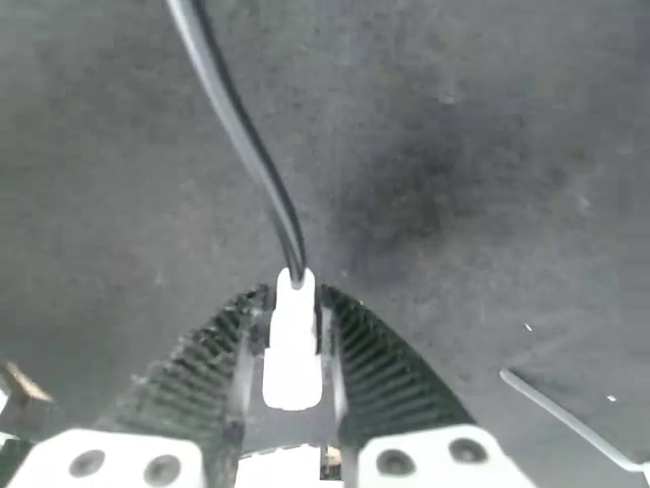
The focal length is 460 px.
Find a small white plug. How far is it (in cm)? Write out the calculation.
Position in the image: (291, 357)
Opposite edges: (292, 288), (292, 410)
Size in pixels = 410 − 288 = 122 px
Actual size ≈ 3.2 cm
Distance from the camera = focal length × actual size / size in pixels = 460 × 3.2 / 122 = 12.1 cm
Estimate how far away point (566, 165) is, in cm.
12.2
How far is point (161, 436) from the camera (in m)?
0.08
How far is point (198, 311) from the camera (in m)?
0.17
